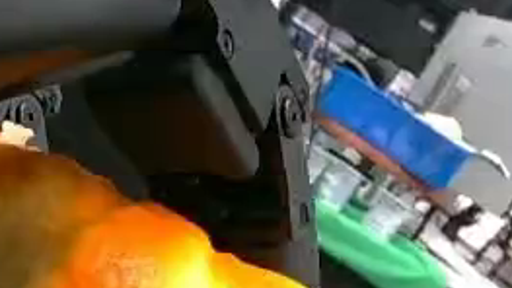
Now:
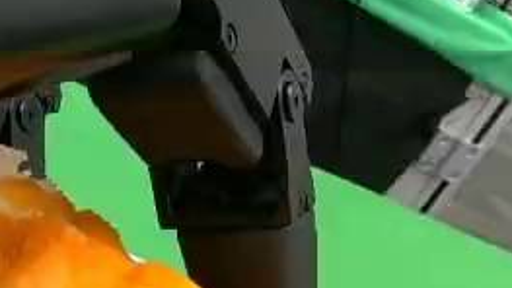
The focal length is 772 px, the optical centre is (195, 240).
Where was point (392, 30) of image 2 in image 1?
[322, 253]
